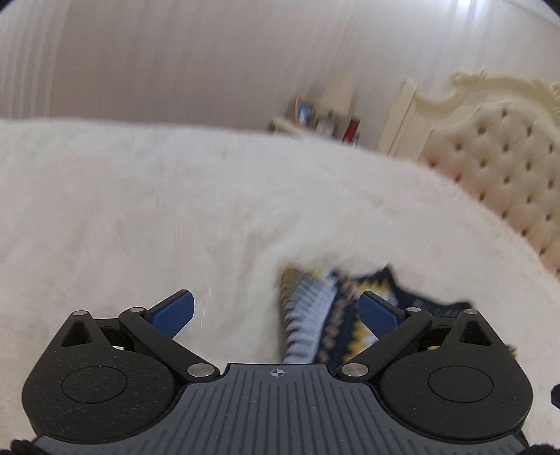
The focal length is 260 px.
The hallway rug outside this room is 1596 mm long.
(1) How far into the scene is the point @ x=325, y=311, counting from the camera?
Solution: 24.3 centimetres
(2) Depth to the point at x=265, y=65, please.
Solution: 110.8 centimetres
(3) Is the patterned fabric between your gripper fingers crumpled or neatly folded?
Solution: Crumpled
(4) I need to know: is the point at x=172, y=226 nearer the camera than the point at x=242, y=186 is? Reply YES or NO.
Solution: YES
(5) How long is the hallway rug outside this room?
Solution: The hallway rug is 1596 mm long.
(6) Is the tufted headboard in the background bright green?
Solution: No, it's cream.
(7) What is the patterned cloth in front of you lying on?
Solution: A white bed
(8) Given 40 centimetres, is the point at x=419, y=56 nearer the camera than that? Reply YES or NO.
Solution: NO
